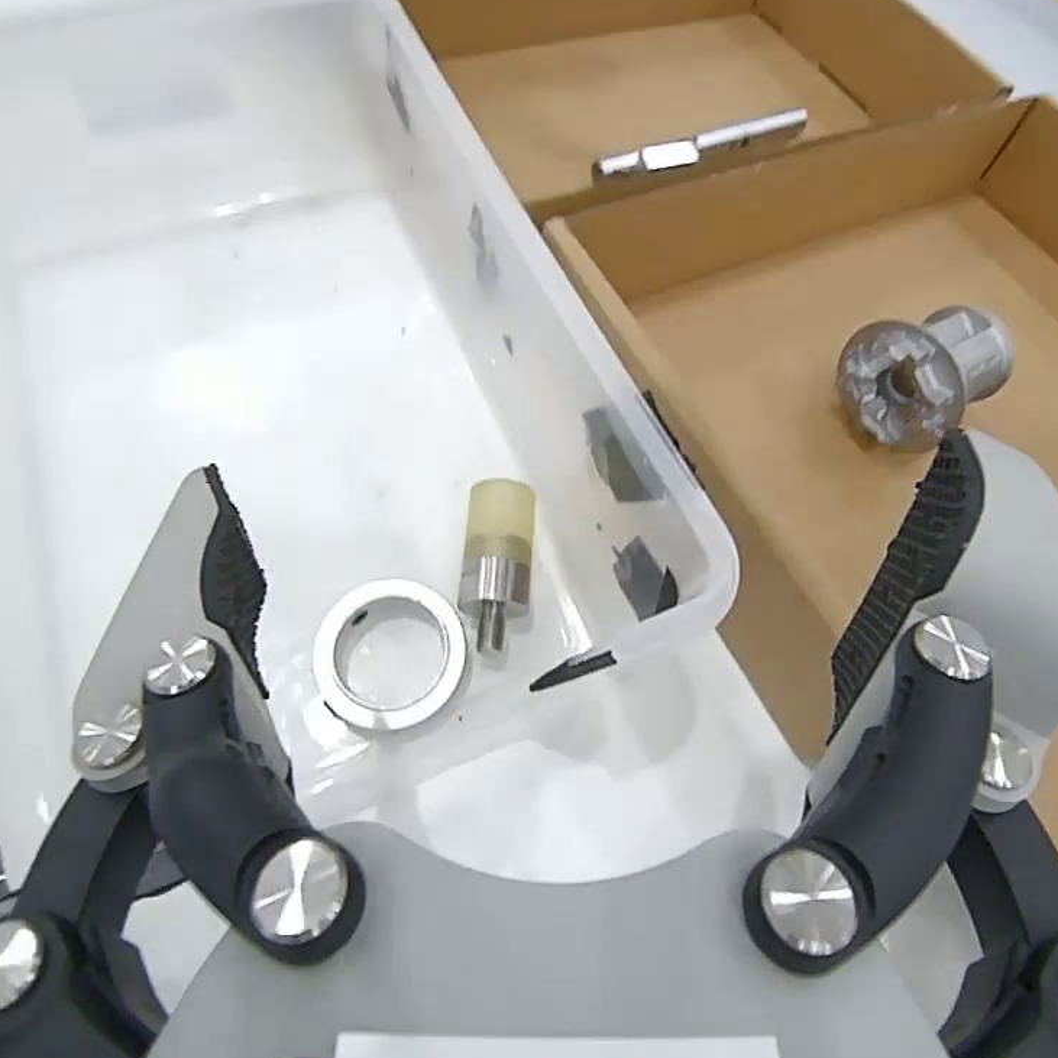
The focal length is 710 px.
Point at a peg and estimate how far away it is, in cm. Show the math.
Pixel: (495, 549)
Edges: (490, 655), (501, 479)
Span in the image = sqrt((501 - 490)^2 + (655 - 479)^2) = 176 px
Actual span ≈ 6.2 cm
Distance from the camera = focal length * actual span / span in the image = 710 * 6.2 / 176 = 25.0 cm
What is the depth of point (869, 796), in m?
0.07
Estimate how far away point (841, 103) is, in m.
0.46
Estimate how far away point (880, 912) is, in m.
0.06
